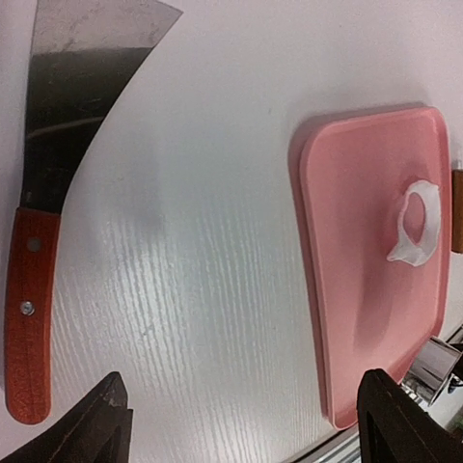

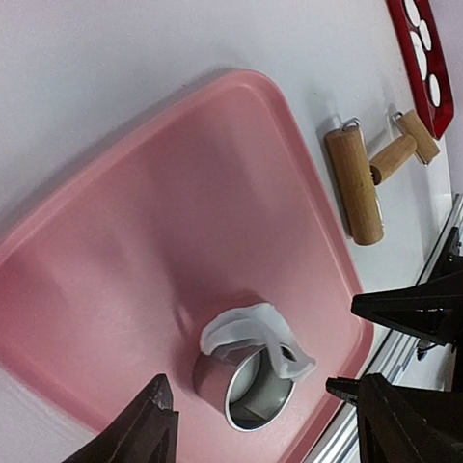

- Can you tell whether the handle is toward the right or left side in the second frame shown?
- Right.
